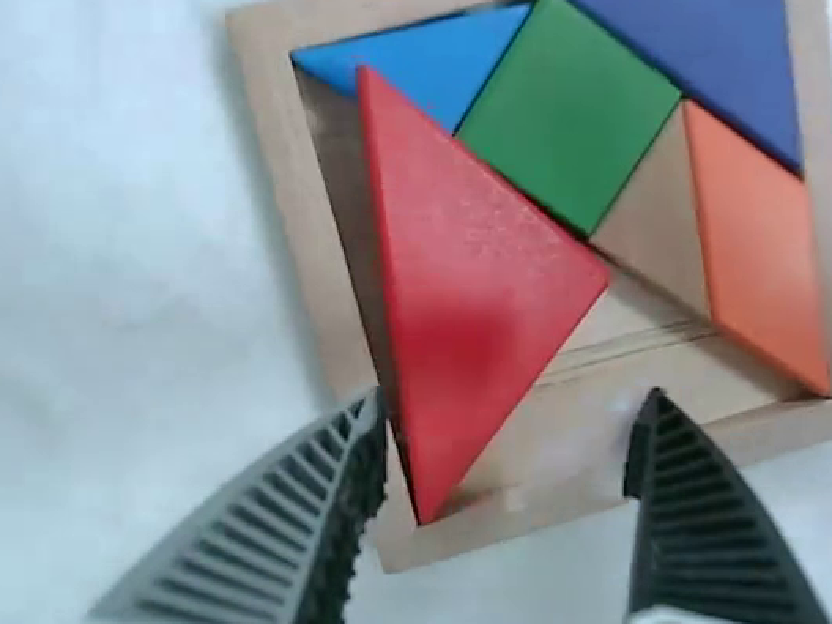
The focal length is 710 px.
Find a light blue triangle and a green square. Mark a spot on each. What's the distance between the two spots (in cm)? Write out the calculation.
Light blue triangle: at (429, 59), depth: about 12.9 cm
Green square: at (569, 112), depth: about 13.3 cm
Offset in the image plane: about 2.7 cm
Depth offset = 13.3 - 12.9 = 0.4 cm
Distance = sqrt(offset in the image plane^2 + depth offset^2) = sqrt(2.7^2 + 0.4^2) = 2.7 cm
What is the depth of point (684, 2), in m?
0.129
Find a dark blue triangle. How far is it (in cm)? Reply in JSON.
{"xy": [713, 26], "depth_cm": 13.1}
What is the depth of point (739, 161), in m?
0.138
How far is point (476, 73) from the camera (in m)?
0.130
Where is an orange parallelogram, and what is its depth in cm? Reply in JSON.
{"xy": [757, 252], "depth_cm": 14.2}
